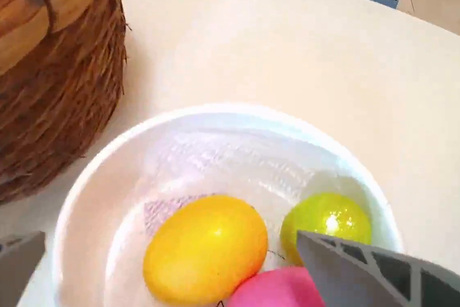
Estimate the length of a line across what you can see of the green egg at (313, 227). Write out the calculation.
True span ≈ 3.7 cm
Opposite edges: (280, 238), (365, 211)
Apparent span = √((365 - 280)² + (238 - 211)²) = 89 px
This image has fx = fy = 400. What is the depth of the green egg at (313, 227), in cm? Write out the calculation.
Depth = focal length × true span / apparent span = 400 × 3.7 / 89 = 16.6 cm
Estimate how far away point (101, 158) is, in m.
0.179
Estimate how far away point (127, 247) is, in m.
0.193
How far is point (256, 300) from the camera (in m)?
0.137
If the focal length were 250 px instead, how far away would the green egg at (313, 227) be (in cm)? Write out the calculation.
Depth = focal length × true span / apparent span = 250 × 3.7 / 89 = 10.4 cm
